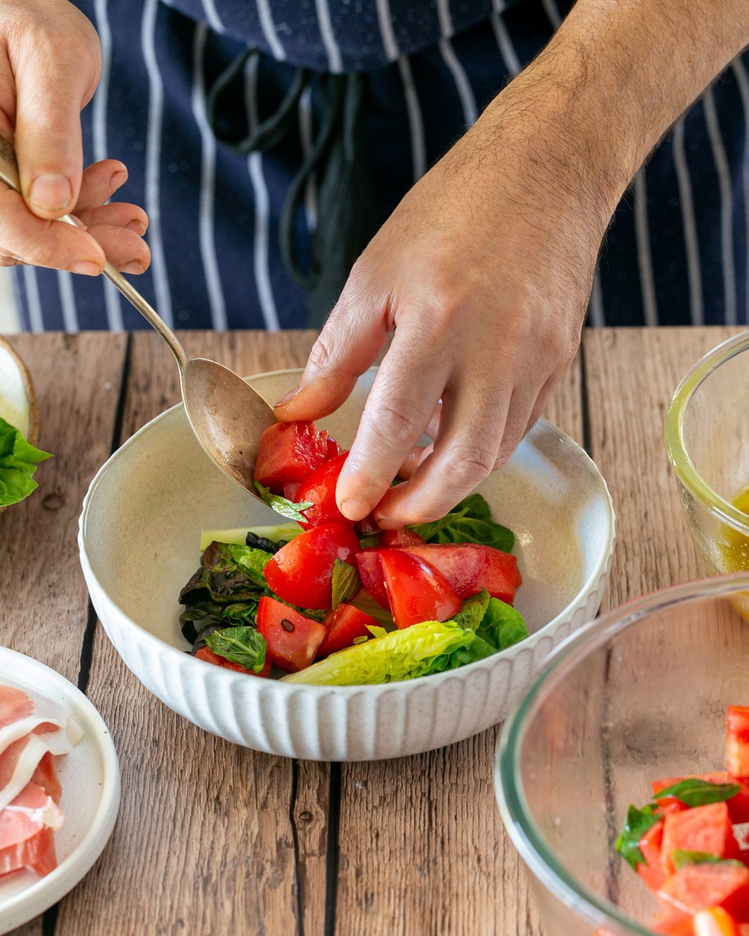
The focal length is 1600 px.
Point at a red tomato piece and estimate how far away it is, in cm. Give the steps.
Position in the image: (473, 568)
Opposite edges: (407, 548), (520, 583)
Size in the image = √((520 − 407)² + (583 − 548)²) = 118 px
Actual size ≈ 4.5 cm
Distance from the camera = focal length × actual size / size in the image = 1600 × 4.5 / 118 = 61.0 cm
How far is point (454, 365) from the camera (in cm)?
56.7
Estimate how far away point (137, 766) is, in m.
0.593
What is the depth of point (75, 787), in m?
0.571
